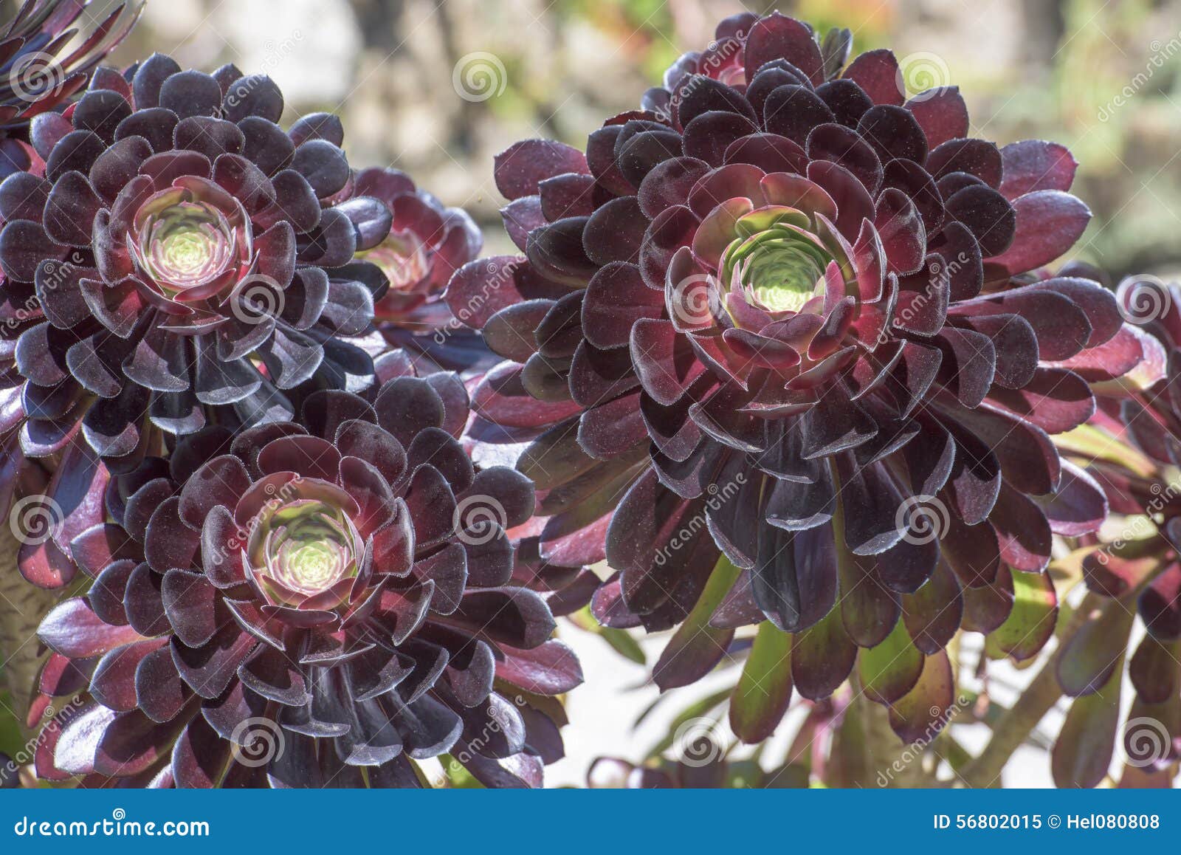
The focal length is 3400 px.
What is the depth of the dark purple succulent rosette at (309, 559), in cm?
106.2
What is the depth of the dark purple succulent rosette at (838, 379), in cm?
105.8
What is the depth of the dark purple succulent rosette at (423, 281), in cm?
119.0
